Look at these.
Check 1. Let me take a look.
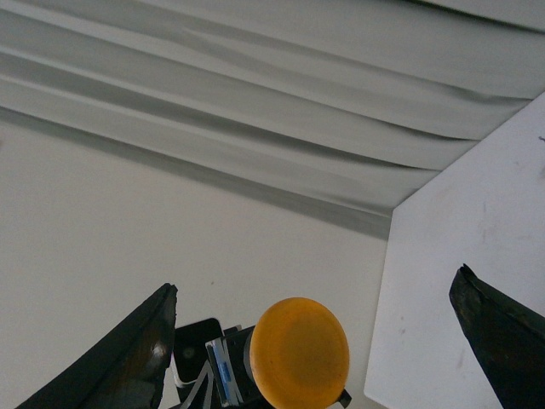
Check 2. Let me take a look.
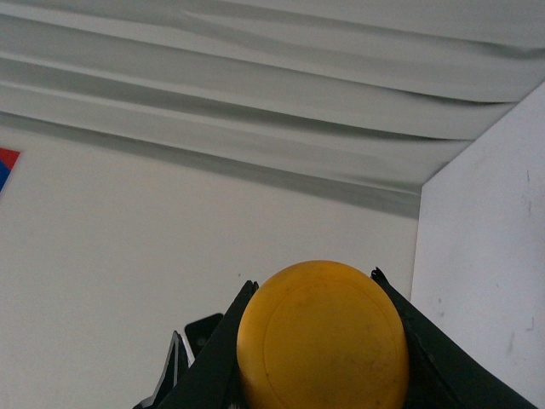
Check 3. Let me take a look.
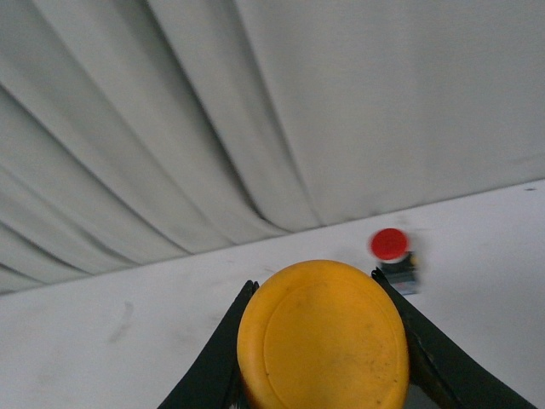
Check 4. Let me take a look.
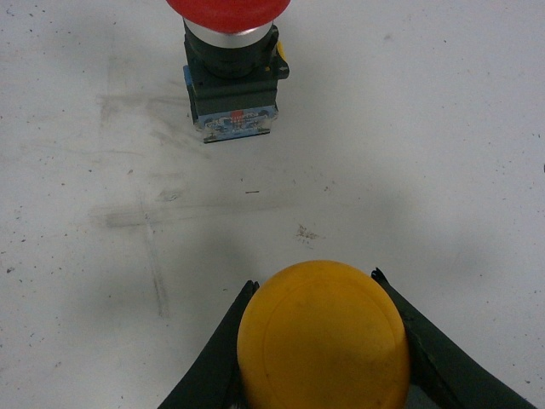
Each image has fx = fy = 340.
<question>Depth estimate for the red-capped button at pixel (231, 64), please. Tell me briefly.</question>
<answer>About 11.3 centimeters.</answer>
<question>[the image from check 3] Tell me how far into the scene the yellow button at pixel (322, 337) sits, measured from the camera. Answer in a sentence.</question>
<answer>It's 6.9 centimeters away.</answer>
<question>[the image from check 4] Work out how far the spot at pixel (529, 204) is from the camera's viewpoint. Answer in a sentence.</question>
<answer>The depth is 16.7 centimeters.</answer>
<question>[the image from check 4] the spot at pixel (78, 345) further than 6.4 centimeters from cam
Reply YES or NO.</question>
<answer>YES</answer>
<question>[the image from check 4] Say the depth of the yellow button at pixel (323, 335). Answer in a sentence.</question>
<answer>I'd say 6.9 centimeters.</answer>
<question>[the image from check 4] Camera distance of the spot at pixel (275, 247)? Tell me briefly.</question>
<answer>Around 14.8 centimeters.</answer>
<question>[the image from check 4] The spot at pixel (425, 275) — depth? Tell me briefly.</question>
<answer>Looks like 15.2 centimeters.</answer>
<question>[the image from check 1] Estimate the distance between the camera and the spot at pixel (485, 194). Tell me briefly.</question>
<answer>54.2 centimeters.</answer>
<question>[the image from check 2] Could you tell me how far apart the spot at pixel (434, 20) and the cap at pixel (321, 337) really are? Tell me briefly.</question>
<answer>Approximately 44.4 centimeters.</answer>
